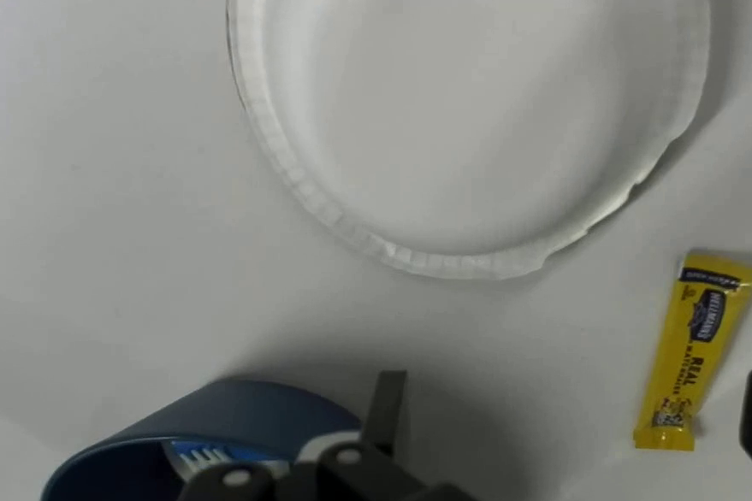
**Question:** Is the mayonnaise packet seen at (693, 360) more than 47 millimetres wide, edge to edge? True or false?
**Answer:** False

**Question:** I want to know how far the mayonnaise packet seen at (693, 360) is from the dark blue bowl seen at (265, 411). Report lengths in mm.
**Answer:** Close to 188 millimetres.

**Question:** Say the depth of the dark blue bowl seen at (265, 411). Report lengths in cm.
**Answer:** About 27 centimetres.

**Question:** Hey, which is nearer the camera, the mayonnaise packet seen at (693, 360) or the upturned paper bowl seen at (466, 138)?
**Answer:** The upturned paper bowl is closer.

